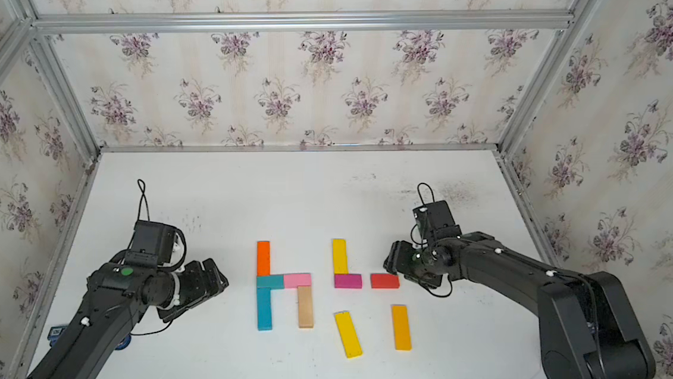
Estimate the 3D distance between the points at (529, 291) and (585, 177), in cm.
60.5
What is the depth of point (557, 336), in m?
0.48
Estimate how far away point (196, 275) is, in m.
0.74
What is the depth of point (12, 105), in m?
0.92
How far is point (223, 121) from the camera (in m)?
1.21
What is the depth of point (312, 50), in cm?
105.1
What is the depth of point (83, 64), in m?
1.05
